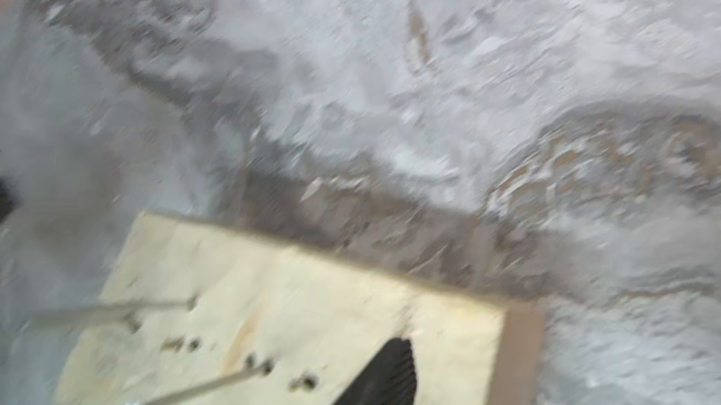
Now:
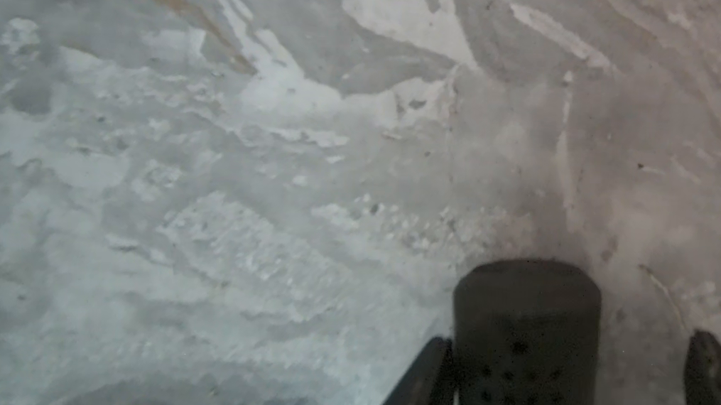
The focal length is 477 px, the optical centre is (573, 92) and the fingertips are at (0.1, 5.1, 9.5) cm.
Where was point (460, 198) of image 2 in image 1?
out of view
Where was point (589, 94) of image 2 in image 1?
out of view
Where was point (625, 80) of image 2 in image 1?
out of view
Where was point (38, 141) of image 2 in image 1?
out of view
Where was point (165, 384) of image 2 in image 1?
[623, 104]
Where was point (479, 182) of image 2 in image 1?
out of view
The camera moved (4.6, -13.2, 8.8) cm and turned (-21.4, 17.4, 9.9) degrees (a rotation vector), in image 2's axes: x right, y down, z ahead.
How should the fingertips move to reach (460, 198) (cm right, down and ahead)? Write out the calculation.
Same point in image 1: out of view, so can't triangulate
Estimated depth ~ 10.3 cm
Right of the camera ~ -2.4 cm
Down from the camera ~ 2.1 cm
From the fingertips = (right, down, depth) - fingertips = (-2.4, 2.1, 10.3) - (0.1, 5.1, 9.5) = (-2.5, -3.0, 0.8) cm
Would the fingertips close on that exact spot? no
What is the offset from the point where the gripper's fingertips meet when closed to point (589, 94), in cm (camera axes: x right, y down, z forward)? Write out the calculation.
Same point in image 1: out of view, so can't triangulate
Estimated depth ~ 10.2 cm
Right of the camera = (x - centre x) * depth / focal length = (589 - 573) * 10.2 / 477 = 0.3 cm
Down from the camera = (y - centre y) * depth / focal length = (94 - 92) * 10.2 / 477 = 0.0 cm
From the fingertips = (right, down, depth) - fingertips = (0.3, 0.0, 10.2) - (0.1, 5.1, 9.5) = (0.2, -5.1, 0.7) cm
Would the fingertips close on that exact spot? no
